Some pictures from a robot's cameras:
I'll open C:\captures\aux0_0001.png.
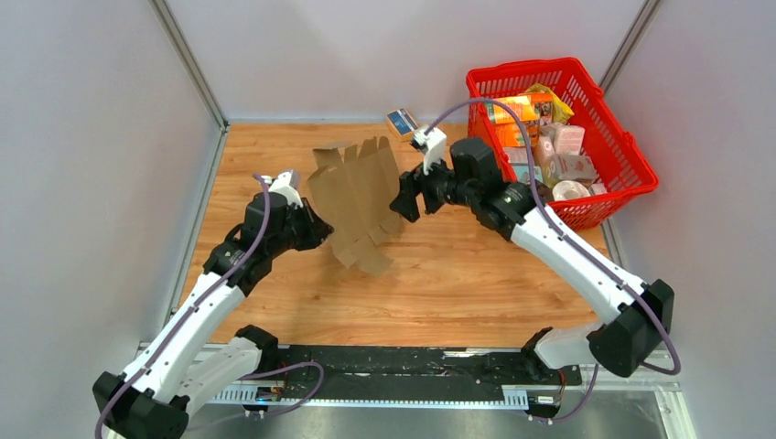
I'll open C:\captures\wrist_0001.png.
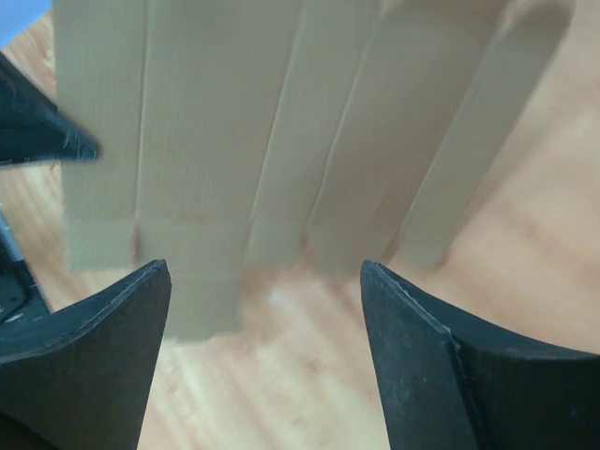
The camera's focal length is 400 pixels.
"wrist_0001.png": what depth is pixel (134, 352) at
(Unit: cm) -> Maybe 10.7 cm.
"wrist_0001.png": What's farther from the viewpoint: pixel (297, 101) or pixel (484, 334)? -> It's pixel (297, 101).
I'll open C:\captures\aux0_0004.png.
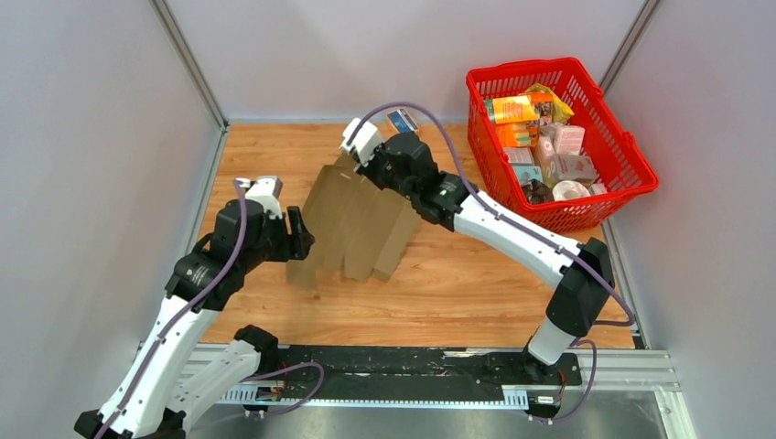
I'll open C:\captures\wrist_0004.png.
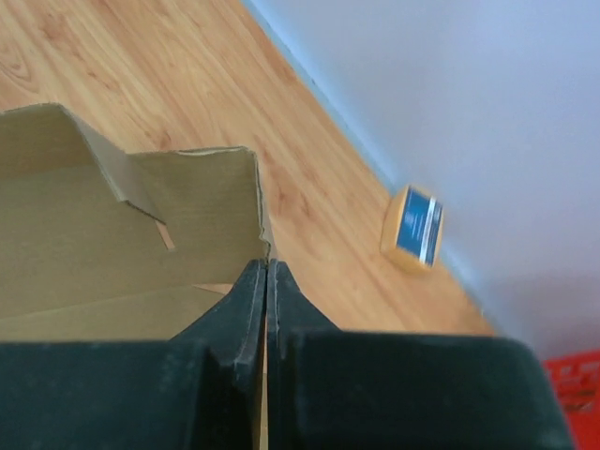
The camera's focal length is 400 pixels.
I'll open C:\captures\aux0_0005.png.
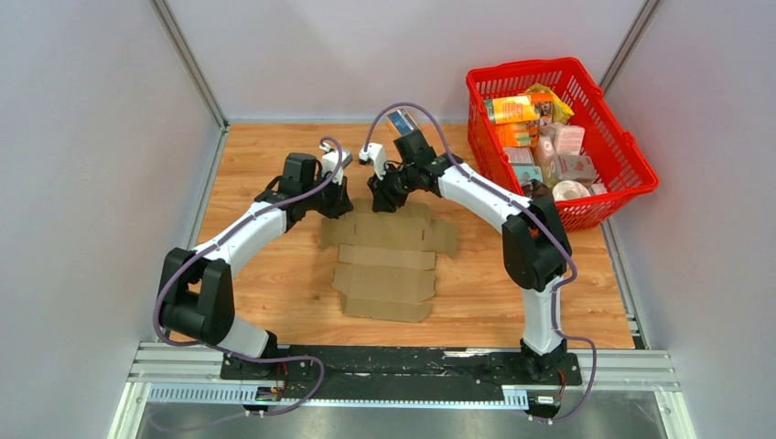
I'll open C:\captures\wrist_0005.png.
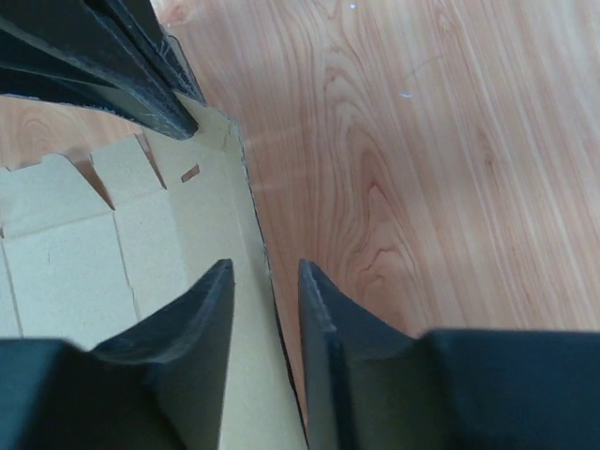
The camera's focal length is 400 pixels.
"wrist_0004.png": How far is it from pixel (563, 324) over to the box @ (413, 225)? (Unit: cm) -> About 23.4 cm.
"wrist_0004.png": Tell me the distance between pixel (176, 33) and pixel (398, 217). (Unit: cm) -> About 38.7 cm, straight-line.
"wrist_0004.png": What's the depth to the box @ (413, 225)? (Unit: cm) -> I'd estimate 55.4 cm.
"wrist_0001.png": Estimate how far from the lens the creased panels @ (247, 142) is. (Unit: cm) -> I'd estimate 27.1 cm.
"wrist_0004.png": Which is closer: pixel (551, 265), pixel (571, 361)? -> Pixel (571, 361) is closer to the camera.
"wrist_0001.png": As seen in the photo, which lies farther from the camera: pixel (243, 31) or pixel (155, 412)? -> Pixel (155, 412) is deeper.
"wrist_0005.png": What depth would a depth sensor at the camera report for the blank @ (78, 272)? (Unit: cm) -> It's about 26.7 cm away.
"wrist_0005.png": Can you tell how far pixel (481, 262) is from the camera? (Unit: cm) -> 24.8 cm or so.
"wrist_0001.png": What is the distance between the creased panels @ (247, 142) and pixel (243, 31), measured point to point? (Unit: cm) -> Roughly 7.1 cm.
